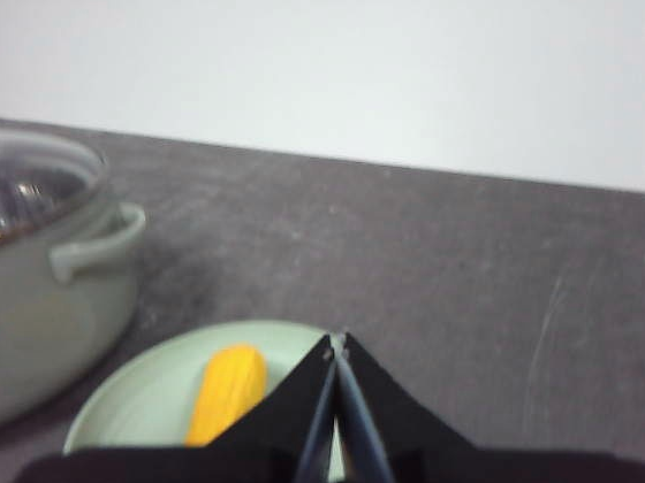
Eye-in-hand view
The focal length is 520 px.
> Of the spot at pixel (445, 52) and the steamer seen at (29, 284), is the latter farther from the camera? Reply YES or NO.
NO
